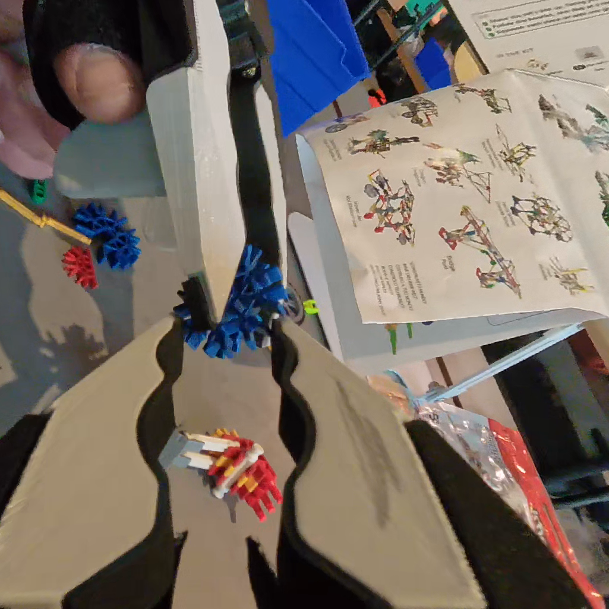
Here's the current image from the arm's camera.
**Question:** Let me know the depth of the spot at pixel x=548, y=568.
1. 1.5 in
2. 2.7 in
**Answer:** 2

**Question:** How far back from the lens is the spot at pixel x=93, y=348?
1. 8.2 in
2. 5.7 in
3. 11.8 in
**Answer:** 1

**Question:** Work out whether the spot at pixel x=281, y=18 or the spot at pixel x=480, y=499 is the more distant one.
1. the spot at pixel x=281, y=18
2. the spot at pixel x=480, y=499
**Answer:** 1

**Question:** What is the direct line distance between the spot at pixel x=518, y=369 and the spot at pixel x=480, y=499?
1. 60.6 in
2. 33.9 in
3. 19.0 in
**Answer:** 1

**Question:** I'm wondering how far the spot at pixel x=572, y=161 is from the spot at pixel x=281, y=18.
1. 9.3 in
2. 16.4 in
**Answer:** 1

